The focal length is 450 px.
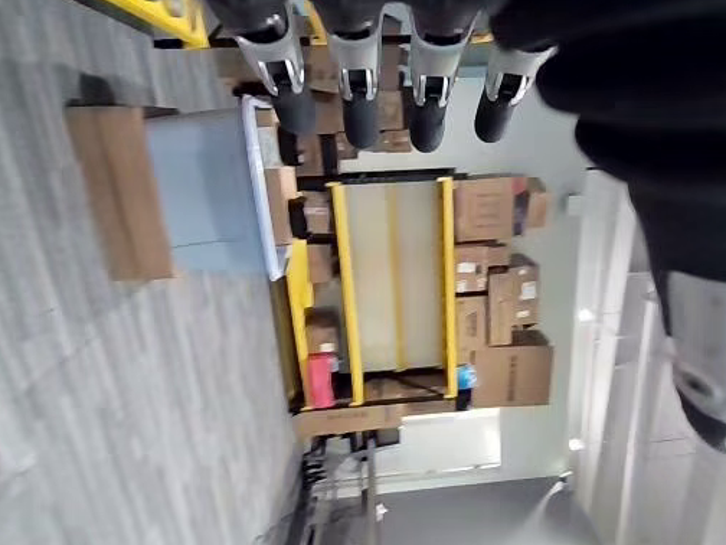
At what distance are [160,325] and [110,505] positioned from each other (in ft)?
1.735

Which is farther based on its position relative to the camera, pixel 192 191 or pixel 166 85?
pixel 166 85

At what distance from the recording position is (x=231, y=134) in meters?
1.148

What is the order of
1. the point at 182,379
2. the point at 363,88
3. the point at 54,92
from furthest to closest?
the point at 182,379
the point at 54,92
the point at 363,88

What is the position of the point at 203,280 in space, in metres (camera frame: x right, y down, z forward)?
(-0.646, 0.031, 1.877)

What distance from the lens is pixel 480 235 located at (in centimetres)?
277.7

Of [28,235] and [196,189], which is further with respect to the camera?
[196,189]

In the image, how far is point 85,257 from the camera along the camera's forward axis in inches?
45.28

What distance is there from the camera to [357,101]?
0.236 metres

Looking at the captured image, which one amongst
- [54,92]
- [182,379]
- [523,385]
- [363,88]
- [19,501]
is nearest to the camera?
[363,88]

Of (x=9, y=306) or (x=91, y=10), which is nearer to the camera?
(x=9, y=306)

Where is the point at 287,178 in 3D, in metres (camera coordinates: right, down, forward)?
(-0.210, -0.265, 1.268)

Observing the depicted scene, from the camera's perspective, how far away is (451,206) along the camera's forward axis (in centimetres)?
268.3

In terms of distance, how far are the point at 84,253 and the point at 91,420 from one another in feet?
1.324

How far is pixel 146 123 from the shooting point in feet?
3.788

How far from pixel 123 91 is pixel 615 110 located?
1577 mm

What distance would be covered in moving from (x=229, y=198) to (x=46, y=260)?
41.2 cm

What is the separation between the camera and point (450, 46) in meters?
0.147

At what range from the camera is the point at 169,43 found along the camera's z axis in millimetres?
1572

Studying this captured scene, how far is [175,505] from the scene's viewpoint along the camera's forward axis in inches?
59.42

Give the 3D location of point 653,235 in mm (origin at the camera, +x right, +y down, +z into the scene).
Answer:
(83, -11, 123)

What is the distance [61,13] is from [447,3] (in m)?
1.382

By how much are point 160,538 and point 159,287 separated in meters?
0.767
